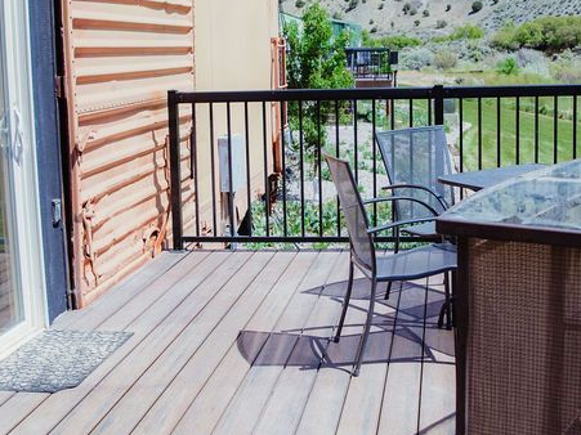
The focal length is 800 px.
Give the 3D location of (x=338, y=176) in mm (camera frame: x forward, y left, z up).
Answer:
(3156, -192, 164)

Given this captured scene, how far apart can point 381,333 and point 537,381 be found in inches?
77.6

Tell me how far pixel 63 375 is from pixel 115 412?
0.47 m

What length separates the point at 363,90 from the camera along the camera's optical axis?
4752 mm

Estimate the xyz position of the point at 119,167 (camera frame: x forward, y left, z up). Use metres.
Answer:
(4.61, 0.97, 0.29)

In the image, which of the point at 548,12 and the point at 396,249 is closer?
the point at 396,249

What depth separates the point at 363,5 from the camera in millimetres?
58721

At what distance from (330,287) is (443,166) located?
34.9 inches

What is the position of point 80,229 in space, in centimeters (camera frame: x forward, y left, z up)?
(413, 105, -5)

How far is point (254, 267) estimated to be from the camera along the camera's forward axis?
16.0ft

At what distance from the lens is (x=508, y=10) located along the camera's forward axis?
153 ft

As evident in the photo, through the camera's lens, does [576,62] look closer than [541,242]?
No

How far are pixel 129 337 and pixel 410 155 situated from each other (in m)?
1.67

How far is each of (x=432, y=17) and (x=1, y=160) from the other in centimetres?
5213

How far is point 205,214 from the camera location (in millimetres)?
5898

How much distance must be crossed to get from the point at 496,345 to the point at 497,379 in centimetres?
8

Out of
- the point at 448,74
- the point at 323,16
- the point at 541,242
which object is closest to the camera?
the point at 541,242

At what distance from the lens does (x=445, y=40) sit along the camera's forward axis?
4305 centimetres

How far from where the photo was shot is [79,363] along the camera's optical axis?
138 inches

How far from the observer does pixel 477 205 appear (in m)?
1.95

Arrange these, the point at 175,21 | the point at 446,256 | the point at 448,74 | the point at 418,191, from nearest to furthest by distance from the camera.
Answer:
the point at 446,256 → the point at 418,191 → the point at 175,21 → the point at 448,74

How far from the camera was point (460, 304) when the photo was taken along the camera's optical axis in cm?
185

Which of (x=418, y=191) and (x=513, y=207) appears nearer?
(x=513, y=207)
